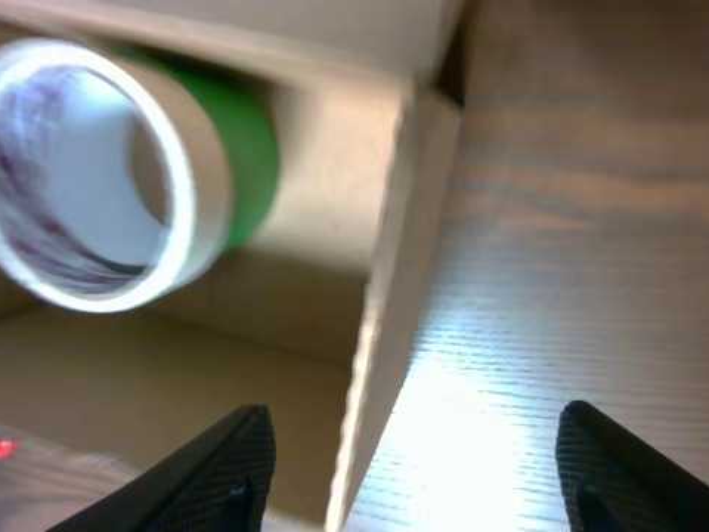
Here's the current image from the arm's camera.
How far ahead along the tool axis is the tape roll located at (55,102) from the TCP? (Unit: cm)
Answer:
Roughly 12.0 cm ahead of the tips.
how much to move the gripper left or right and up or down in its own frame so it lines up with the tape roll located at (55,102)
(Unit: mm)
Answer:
Move 139 mm to the left and 52 mm up.
